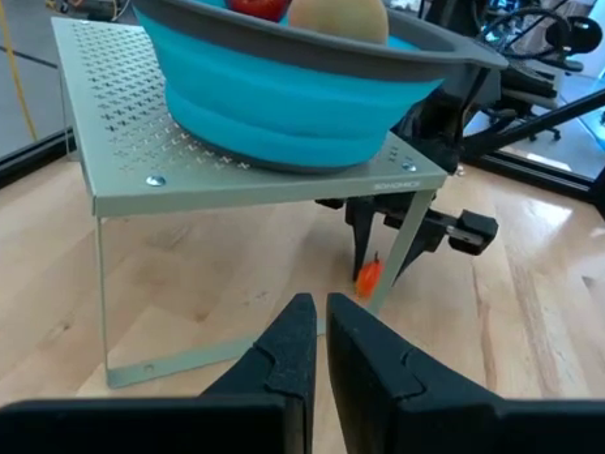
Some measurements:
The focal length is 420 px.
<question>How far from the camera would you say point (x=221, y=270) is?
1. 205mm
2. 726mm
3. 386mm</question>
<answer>3</answer>
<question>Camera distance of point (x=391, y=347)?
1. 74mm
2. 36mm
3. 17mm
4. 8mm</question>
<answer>1</answer>
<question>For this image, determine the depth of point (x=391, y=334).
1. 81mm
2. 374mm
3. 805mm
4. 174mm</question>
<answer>1</answer>
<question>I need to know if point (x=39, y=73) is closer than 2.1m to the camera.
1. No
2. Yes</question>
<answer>1</answer>
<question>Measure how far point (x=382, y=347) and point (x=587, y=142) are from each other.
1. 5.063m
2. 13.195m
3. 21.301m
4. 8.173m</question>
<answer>1</answer>
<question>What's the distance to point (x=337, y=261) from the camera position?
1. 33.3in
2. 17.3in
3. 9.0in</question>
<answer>2</answer>
